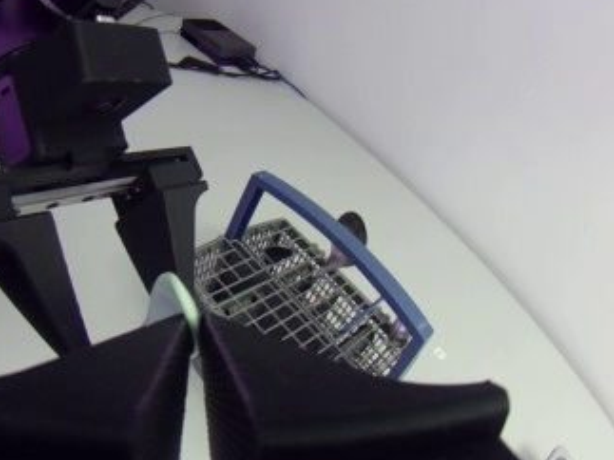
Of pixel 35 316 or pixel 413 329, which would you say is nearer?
pixel 35 316

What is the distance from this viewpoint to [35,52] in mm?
135

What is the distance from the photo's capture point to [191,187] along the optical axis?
211mm

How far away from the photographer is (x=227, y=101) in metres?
0.933

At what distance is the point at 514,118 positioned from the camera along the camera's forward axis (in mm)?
705

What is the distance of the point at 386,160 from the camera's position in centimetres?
94.9

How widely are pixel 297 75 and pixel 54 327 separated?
1.047m

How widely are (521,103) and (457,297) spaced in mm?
353

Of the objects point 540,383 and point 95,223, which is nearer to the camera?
point 95,223

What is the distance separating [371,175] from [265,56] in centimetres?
52.7

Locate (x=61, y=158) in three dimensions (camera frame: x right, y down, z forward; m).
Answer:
(-0.100, -0.030, 0.156)

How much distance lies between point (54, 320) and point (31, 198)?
0.181 ft

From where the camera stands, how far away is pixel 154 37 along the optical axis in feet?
0.504

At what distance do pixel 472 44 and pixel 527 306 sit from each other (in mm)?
495

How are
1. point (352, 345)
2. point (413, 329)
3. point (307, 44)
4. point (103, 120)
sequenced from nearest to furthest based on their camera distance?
point (103, 120) → point (413, 329) → point (352, 345) → point (307, 44)

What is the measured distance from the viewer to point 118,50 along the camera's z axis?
137 mm

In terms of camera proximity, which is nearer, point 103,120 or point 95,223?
point 103,120

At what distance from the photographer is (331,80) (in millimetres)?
1006

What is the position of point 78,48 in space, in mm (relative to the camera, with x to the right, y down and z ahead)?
(-76, -63, 124)

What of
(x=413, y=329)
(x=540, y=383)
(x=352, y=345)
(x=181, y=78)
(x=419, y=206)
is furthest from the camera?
(x=181, y=78)

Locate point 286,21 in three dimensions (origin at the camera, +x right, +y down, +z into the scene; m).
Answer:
(-0.034, -0.553, 1.066)

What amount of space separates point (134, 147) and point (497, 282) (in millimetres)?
714

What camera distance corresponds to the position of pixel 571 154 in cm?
63.8
